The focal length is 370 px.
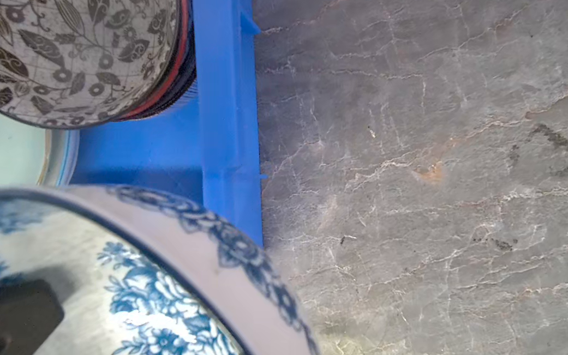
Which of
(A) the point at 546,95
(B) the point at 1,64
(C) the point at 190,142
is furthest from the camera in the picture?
(C) the point at 190,142

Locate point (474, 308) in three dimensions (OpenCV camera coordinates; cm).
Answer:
(13.3, 8.6, 24.1)

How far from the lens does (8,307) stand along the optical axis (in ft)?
0.36

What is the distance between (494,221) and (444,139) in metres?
0.06

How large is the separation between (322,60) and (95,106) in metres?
0.15

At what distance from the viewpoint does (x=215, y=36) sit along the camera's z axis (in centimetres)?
18.5

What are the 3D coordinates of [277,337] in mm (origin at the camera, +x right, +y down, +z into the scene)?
(-1, 29, 70)

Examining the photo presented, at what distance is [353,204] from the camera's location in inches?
10.36

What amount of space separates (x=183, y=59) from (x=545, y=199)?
0.24 metres

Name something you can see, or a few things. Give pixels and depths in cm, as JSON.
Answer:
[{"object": "black leaf-patterned bowl", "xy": [48, 0], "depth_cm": 22.9}]

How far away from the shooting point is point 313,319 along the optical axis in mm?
271

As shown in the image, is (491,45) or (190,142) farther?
(190,142)

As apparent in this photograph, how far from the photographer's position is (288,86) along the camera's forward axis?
27.7 centimetres

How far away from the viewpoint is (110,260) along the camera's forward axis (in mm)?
122

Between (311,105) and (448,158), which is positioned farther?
(311,105)

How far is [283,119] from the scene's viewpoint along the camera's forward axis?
278 millimetres

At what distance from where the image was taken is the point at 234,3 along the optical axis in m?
0.19

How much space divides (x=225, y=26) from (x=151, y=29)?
0.07 metres
